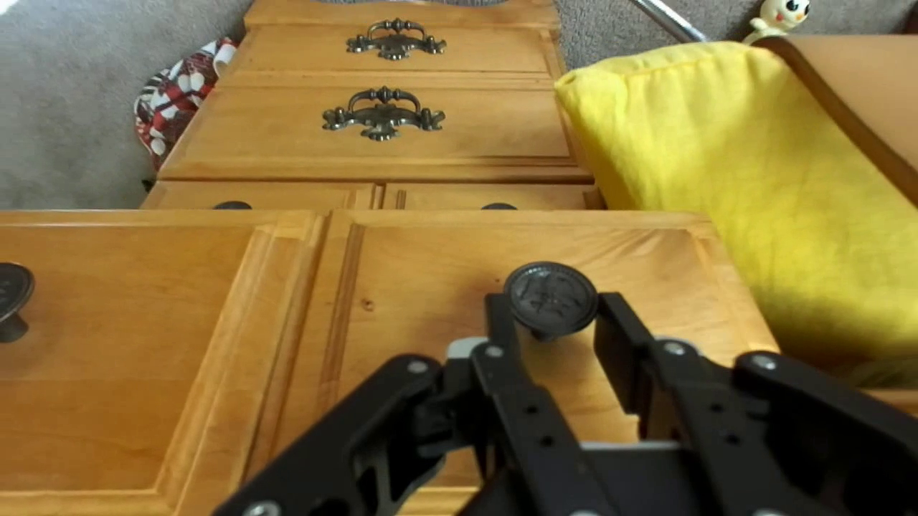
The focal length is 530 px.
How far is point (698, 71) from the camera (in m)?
0.316
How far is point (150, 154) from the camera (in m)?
0.816
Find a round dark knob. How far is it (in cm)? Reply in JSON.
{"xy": [17, 280], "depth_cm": 16.4}
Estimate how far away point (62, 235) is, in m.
0.206
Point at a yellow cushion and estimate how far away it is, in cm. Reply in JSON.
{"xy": [712, 140], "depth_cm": 31.3}
